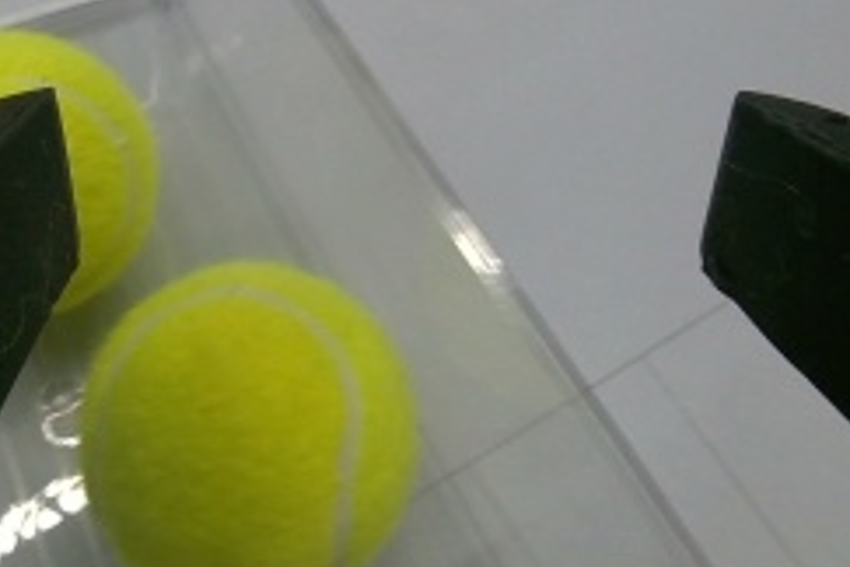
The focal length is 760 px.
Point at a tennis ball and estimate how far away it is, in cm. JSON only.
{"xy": [246, 418], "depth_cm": 12.9}
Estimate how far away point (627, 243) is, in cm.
23.0
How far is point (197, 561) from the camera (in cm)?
12.9
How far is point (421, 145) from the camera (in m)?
0.239
